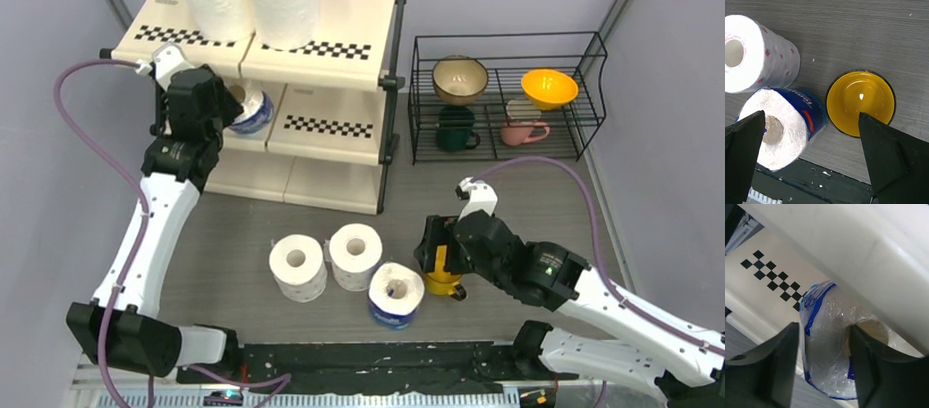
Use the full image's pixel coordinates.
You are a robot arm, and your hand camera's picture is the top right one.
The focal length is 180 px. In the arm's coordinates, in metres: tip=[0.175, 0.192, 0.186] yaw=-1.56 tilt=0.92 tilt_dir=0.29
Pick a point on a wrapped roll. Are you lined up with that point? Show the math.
Wrapped roll: at (786, 123)
Going straight down, the gripper lands at: (837, 108)
Offset right in the picture ≈ -0.054 m
Offset up in the picture ≈ -0.017 m
Picture right, in the arm's axes = (cos(yaw), sin(yaw)) = (cos(-1.56), sin(-1.56)) = (0.011, -1.000)
Picture up, in the arm's axes = (-sin(yaw), cos(yaw)) = (1.000, 0.011)
Move = offset right × picture right + offset up × picture up = -0.054 × (0.011, -1.000) + (-0.017) × (1.000, 0.011) = (-0.018, 0.054) m
Target = tip + move = (0.175, 0.192) + (-0.018, 0.054) = (0.157, 0.246) m
Length of the move = √((-0.018)² + 0.054²) = 0.057 m
Lined up (within 0.02 m)? 0.057 ≥ 0.02, so no
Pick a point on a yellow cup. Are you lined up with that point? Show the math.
Yellow cup: at (860, 100)
Going straight down, the gripper lands at: (837, 108)
Offset right in the picture ≈ 0.027 m
Offset up in the picture ≈ 0.010 m
Picture right, in the arm's axes = (cos(yaw), sin(yaw)) = (cos(-1.56), sin(-1.56)) = (0.011, -1.000)
Picture up, in the arm's axes = (-sin(yaw), cos(yaw)) = (1.000, 0.011)
Move = offset right × picture right + offset up × picture up = 0.027 × (0.011, -1.000) + 0.010 × (1.000, 0.011) = (0.010, -0.027) m
Target = tip + move = (0.175, 0.192) + (0.010, -0.027) = (0.185, 0.165) m
Length of the move = √(0.010² + (-0.027)²) = 0.029 m
Lined up (within 0.02 m)? 0.029 ≥ 0.02, so no
